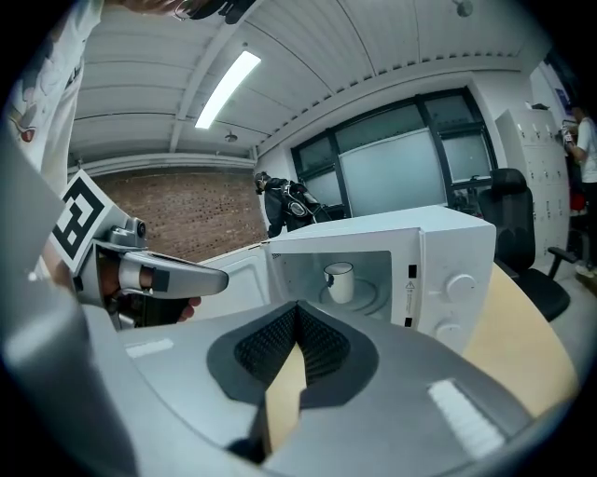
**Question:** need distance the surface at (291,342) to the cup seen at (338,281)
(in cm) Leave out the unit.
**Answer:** 25.4

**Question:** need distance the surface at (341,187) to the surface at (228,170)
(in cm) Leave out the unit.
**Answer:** 248.0

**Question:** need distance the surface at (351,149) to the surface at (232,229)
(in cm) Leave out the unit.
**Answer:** 283.8

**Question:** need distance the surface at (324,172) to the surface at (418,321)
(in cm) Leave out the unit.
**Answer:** 282.2

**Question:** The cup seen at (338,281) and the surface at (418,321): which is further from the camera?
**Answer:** cup seen at (338,281)

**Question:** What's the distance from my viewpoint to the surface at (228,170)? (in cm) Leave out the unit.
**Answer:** 281.8

